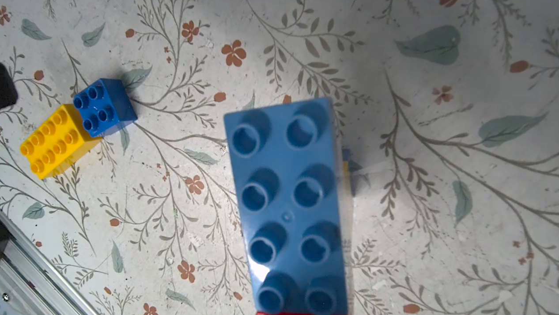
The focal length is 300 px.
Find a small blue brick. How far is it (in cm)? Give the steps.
Location: (102, 102)
Endpoints: (82, 116), (127, 96)
Size in the image = √((127 − 82)² + (116 − 96)²) = 49 px
True size ≈ 3.6 cm
Distance = focal length × true size ÷ size in the image = 300 × 3.6 ÷ 49 = 22.0 cm
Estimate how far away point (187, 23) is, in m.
0.21
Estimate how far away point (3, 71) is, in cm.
10.0
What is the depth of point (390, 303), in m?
0.21
